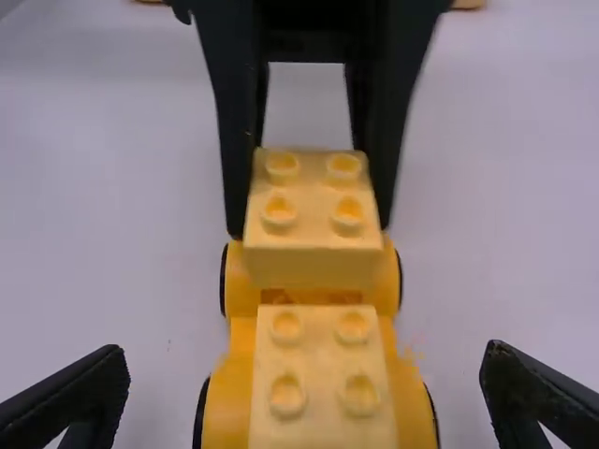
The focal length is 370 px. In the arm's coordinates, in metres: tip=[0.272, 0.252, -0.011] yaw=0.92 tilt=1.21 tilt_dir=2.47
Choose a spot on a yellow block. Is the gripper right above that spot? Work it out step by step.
Yellow block: pixel (314, 263)
Going straight down, the gripper lands at: (303, 363)
Offset right in the picture: about 0.001 m
Offset up in the picture: about 0.013 m
Picture right, in the arm's axes = (cos(yaw), sin(yaw)) = (cos(0.92), sin(0.92)) = (0.606, 0.796)
Picture up, in the arm's axes = (-sin(yaw), cos(yaw)) = (-0.796, 0.606)
Move = offset right * picture right + offset up * picture up = 0.001 * (0.606, 0.796) + 0.013 * (-0.796, 0.606) = (-0.010, 0.009) m
Target = tip + move = (0.272, 0.252) + (-0.010, 0.009) = (0.262, 0.261) m
Length of the move = sqrt((-0.010)^2 + 0.009^2) = 0.013 m
Lined up (within 0.02 m)? 0.013 < 0.02, so yes
